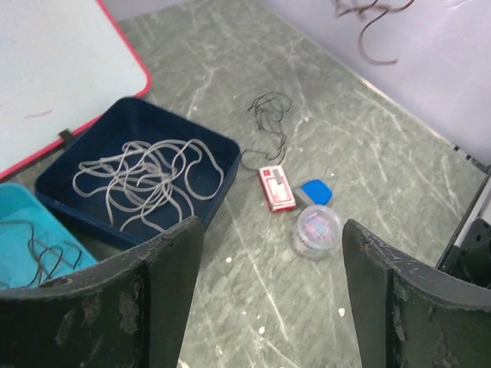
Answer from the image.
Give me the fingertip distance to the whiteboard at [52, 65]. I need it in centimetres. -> around 42.5 cm
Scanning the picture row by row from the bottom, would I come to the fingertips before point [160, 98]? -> yes
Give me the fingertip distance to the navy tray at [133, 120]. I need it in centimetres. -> around 41.5 cm
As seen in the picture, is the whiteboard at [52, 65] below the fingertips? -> no
